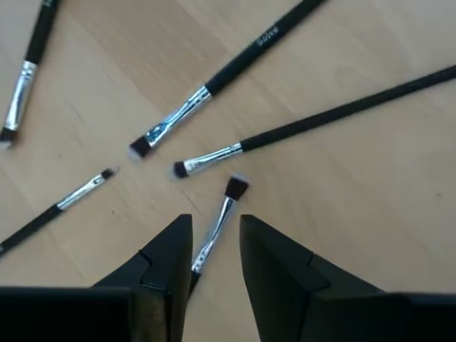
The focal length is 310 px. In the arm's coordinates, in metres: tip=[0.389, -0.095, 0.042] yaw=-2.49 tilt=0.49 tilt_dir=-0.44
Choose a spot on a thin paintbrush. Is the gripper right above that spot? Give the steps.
Thin paintbrush: at (218, 226)
Spot straight below the gripper: (229, 218)
Error right in the picture ≈ -0.005 m
Error up in the picture ≈ -0.004 m
Picture right, in the arm's axes = (cos(yaw), sin(yaw)) = (cos(-2.49), sin(-2.49)) = (-0.795, -0.606)
Picture up, in the arm's axes = (-sin(yaw), cos(yaw)) = (0.606, -0.795)
Move = error right · picture right + error up · picture up = -0.005 · (-0.795, -0.606) + (-0.004) · (0.606, -0.795) = (0.002, 0.006) m
Target = tip + move = (0.389, -0.095) + (0.002, 0.006) = (0.391, -0.089) m
Length of the move = √(0.002² + 0.006²) = 0.006 m
Lined up (within 0.02 m)? 0.006 < 0.02, so yes
